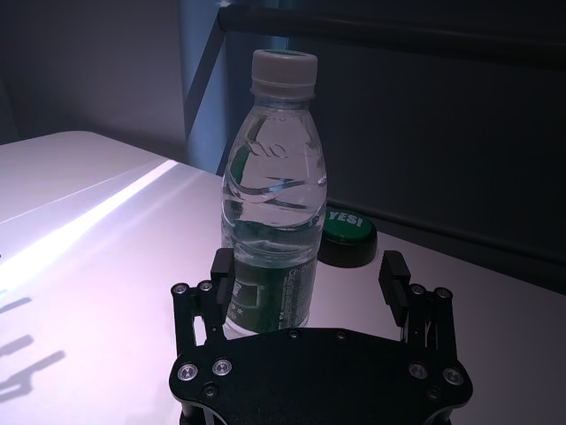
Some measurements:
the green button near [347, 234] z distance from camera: 391 mm
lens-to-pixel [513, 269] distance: 908 mm
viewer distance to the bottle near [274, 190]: 173 mm
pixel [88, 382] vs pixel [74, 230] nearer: Pixel [88, 382]
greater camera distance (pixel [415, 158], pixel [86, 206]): Pixel [415, 158]
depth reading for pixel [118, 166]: 586 mm
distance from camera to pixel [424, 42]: 567 mm
